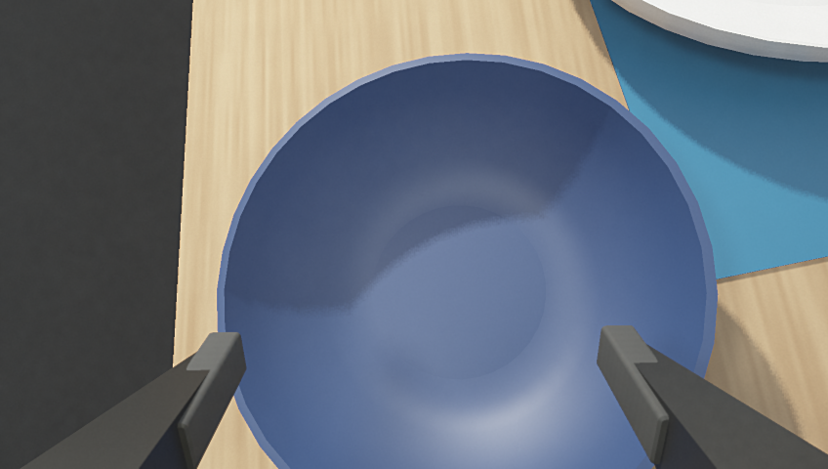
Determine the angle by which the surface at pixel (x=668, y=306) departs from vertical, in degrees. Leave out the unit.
36
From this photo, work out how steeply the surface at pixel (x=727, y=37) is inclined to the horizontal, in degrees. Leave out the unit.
85
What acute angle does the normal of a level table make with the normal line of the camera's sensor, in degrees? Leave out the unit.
20
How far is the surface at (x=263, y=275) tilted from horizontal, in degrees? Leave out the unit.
54
